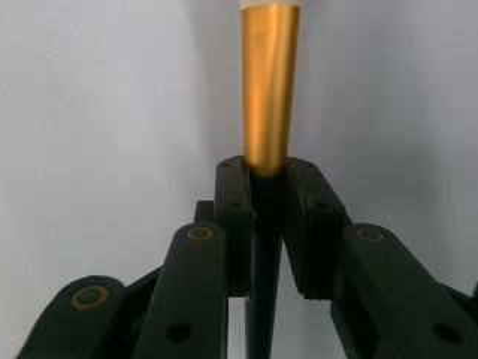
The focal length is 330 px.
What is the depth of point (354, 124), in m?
0.120
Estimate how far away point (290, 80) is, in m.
0.085
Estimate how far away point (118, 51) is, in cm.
11.5
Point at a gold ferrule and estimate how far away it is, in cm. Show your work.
Location: (269, 20)
Endpoints: (242, 90), (292, 90)
Apparent size = 292 − 242 = 50 px
Real size ≈ 1.3 cm
Depth = focal length × real size / apparent size = 330 × 1.3 / 50 = 8.6 cm
